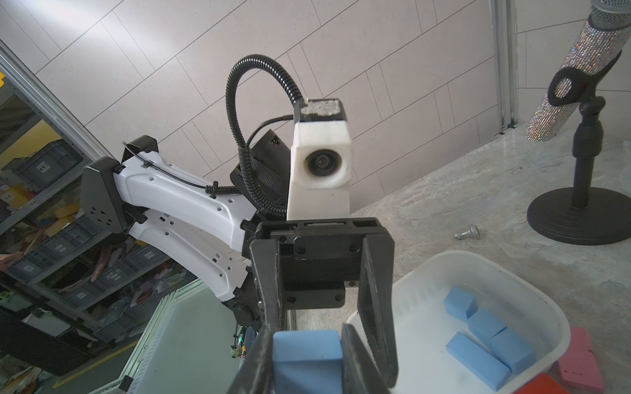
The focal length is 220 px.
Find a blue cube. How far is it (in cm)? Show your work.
Location: (461, 304)
Edges: (454, 317), (467, 292)
Size in the image = √((467 - 454)² + (317 - 292)²) = 28 px
Physical size ≈ 3.9 cm
Distance = focal length × physical size / size in the image = 220 × 3.9 / 28 = 30.6 cm
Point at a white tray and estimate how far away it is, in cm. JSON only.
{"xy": [432, 372], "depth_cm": 30.9}
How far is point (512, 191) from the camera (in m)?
0.46
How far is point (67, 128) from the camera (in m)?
0.56
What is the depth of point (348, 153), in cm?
14.1
